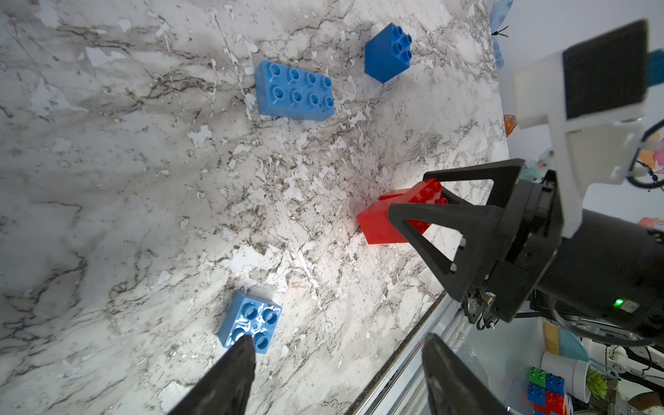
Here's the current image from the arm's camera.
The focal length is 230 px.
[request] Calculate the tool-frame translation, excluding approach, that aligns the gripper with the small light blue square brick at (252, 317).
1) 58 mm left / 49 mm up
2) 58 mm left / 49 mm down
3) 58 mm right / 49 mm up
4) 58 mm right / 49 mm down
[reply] 2
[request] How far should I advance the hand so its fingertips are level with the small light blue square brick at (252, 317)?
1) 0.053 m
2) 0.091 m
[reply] 1
